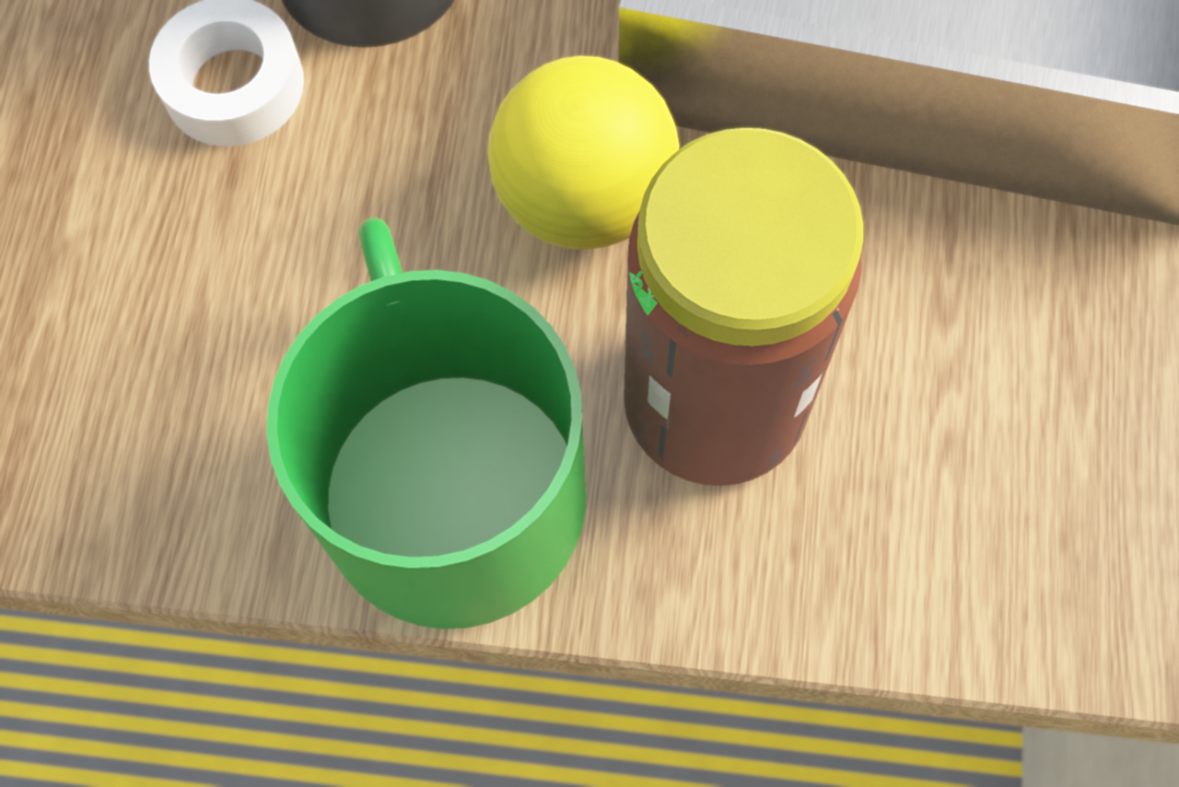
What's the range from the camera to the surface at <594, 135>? It's 477mm away.
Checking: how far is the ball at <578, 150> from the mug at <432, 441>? Best guess: 112mm.
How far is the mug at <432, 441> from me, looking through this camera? It's about 505mm away.
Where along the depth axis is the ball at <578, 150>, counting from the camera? It's 477mm away.
